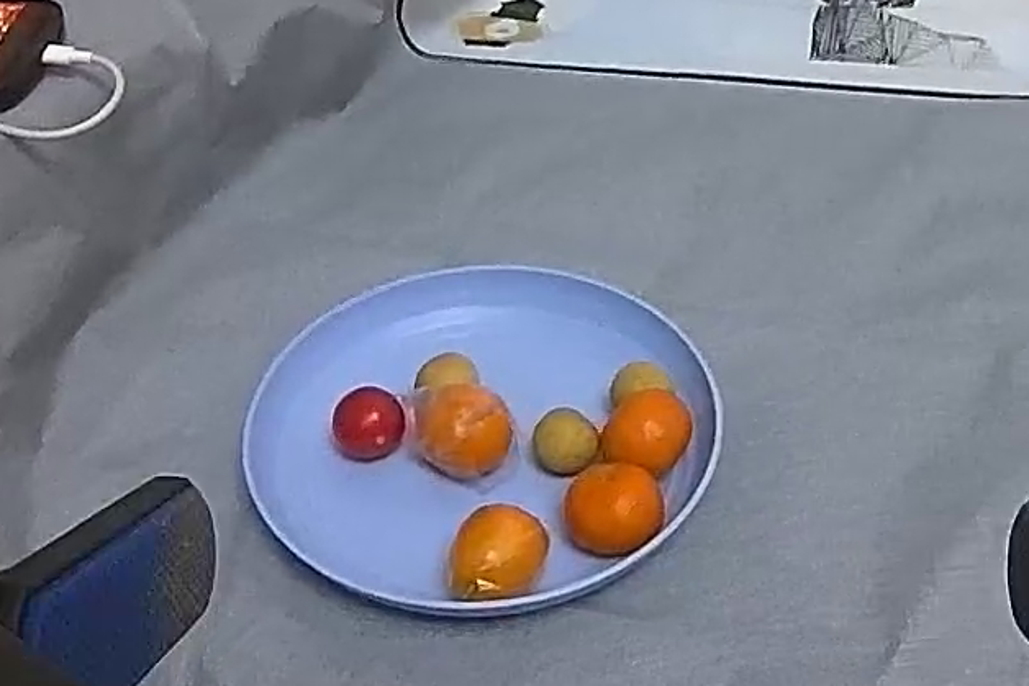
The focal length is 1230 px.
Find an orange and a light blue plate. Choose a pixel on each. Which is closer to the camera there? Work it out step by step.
Orange: at (611, 509), depth ≈ 45.3 cm
Light blue plate: at (548, 339), depth ≈ 55.9 cm
Depths: 45.3 < 55.9
Answer: orange
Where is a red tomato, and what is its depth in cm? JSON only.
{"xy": [366, 421], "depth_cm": 50.0}
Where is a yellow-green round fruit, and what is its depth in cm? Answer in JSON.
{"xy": [566, 442], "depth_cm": 49.4}
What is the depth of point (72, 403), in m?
0.51
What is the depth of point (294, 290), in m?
0.59
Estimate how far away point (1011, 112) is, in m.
0.71
